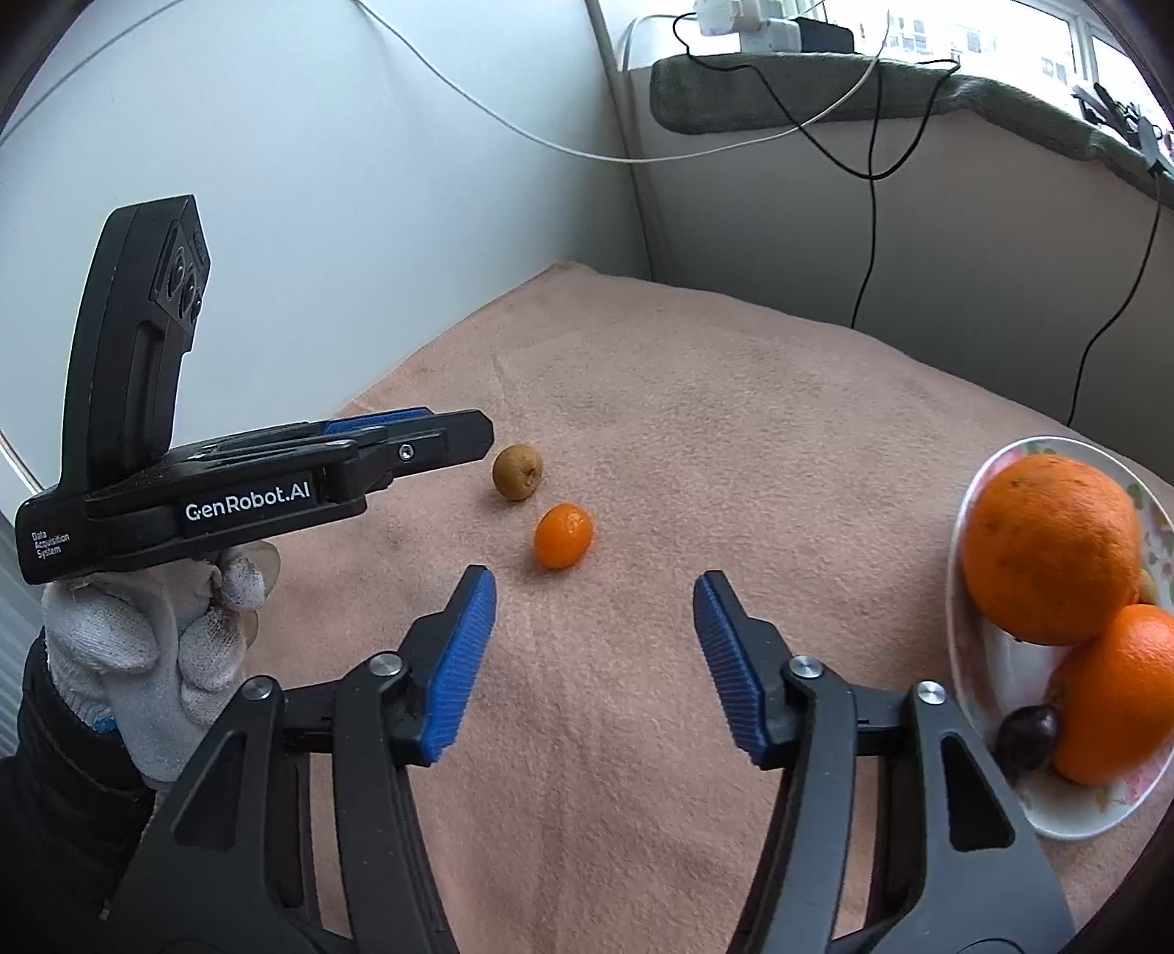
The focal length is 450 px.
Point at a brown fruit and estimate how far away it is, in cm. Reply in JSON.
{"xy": [518, 472], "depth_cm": 21.7}
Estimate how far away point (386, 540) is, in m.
0.226
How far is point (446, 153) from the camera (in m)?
0.284
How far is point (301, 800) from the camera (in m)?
0.050
